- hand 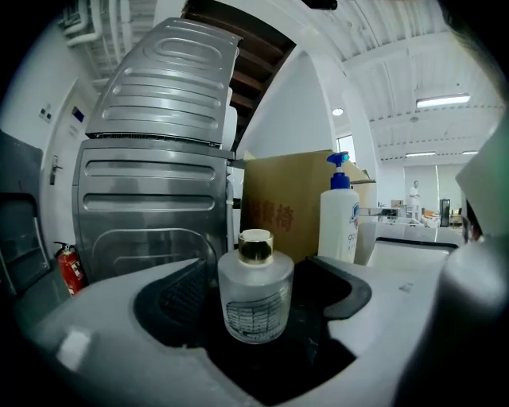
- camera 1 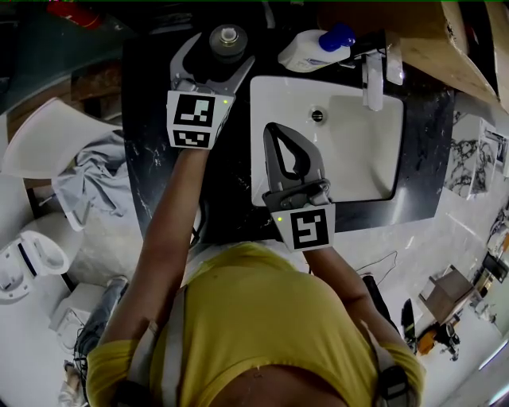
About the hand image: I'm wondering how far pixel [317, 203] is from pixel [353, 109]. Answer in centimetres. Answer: 191.7
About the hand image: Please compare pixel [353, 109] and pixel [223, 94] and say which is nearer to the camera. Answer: pixel [223, 94]
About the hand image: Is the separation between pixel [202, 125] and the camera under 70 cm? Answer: Yes
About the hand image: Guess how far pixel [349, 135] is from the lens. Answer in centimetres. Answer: 498.5
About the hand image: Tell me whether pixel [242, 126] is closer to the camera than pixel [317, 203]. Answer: No
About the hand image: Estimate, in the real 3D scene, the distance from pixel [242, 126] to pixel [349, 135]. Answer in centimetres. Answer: 661.9
